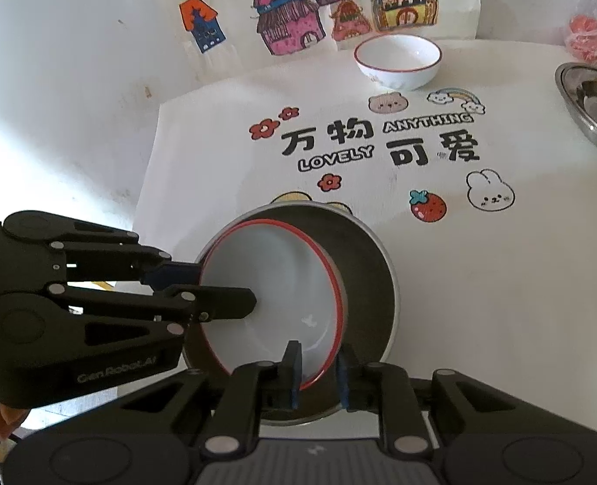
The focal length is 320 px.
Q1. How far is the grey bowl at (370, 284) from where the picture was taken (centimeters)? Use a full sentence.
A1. The range from the camera to the grey bowl at (370, 284) is 14.9 cm.

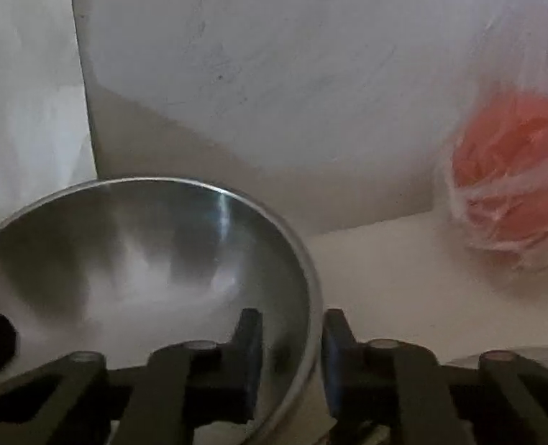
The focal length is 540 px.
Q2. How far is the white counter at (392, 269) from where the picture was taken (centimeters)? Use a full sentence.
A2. The range from the camera to the white counter at (392, 269) is 22.4 cm.

